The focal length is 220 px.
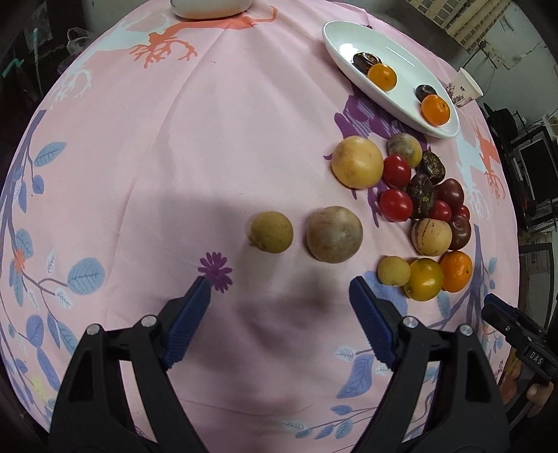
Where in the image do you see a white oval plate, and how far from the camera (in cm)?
(348,45), 23.8 cm

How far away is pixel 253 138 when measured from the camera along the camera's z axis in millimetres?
166

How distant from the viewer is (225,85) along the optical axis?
0.172 meters

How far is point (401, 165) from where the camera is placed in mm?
167

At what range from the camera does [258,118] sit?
171 mm

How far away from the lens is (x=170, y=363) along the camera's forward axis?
57 mm

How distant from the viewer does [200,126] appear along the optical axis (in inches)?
6.16

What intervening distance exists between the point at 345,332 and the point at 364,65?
304mm

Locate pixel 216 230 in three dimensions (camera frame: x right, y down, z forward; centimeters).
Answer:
(-4.3, 0.6, 14.3)

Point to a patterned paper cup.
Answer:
(466,87)

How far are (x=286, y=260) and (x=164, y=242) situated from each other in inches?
3.41

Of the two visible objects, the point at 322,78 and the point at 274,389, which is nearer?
the point at 274,389

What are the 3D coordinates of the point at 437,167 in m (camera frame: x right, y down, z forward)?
(0.182, -0.063, 0.191)

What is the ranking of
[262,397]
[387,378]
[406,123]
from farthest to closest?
[406,123]
[387,378]
[262,397]

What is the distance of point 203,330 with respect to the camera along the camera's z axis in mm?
124

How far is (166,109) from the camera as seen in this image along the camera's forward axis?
15.2 cm

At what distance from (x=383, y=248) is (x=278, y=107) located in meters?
0.160

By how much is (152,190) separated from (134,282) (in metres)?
0.068

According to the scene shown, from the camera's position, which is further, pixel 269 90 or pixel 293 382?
pixel 269 90

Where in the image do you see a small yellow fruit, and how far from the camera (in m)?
(271, 231), 0.132 m
